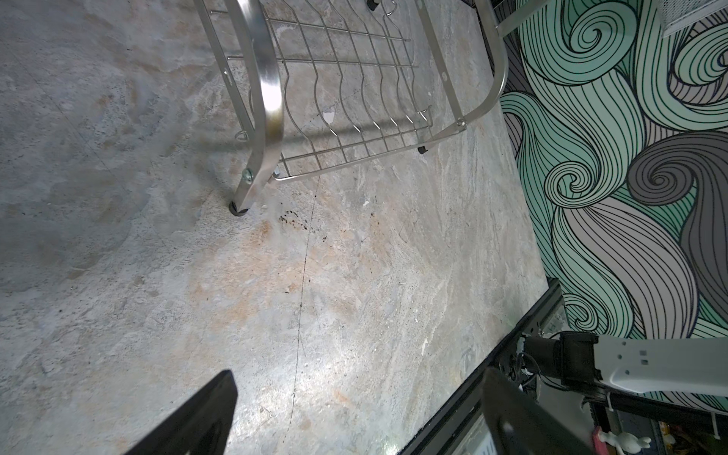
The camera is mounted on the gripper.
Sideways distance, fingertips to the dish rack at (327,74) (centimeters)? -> Left by 4 cm
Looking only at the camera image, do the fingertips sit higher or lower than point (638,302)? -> Lower
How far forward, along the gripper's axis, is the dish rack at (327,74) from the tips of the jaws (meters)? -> 0.32 m
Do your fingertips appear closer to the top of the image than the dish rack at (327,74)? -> No
